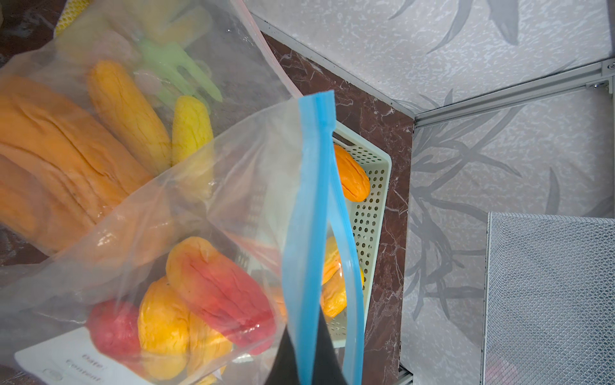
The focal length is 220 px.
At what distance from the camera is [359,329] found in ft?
0.396

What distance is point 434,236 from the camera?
637 millimetres

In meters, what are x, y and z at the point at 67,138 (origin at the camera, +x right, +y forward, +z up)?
(-0.178, 0.160, 0.037)

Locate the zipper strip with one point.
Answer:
(313,200)

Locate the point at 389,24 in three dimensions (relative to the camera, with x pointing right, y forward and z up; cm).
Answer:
(14.9, 38.4, 28.0)

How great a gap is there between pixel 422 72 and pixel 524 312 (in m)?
0.544

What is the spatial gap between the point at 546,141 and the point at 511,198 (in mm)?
130

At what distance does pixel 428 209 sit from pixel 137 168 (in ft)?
2.317

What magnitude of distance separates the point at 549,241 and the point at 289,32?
66.2 centimetres

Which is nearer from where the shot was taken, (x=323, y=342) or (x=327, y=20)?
(x=323, y=342)

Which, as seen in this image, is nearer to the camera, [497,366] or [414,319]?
[497,366]

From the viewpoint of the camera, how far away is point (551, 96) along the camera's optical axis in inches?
18.51

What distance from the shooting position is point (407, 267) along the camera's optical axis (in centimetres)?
69.1

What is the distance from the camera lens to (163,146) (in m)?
0.259

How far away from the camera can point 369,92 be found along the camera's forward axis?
21.53 inches

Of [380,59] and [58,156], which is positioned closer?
[58,156]

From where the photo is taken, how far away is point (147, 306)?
0.178m

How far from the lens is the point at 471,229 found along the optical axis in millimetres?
566
